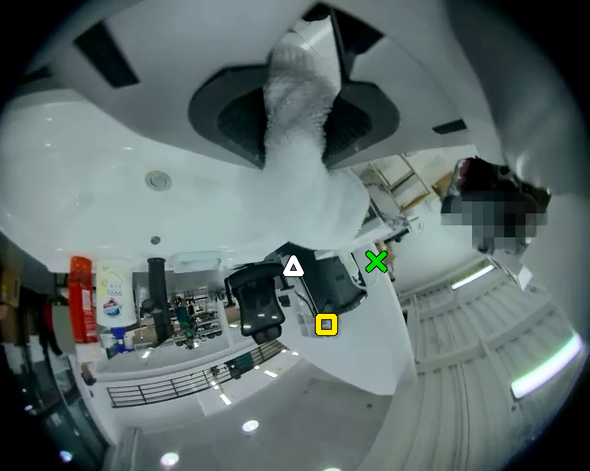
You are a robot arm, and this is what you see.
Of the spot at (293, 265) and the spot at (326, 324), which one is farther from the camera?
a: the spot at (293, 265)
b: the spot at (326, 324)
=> b: the spot at (326, 324)
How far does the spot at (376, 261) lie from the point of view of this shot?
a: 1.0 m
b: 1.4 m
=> b: 1.4 m
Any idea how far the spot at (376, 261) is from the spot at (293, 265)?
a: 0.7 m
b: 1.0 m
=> b: 1.0 m
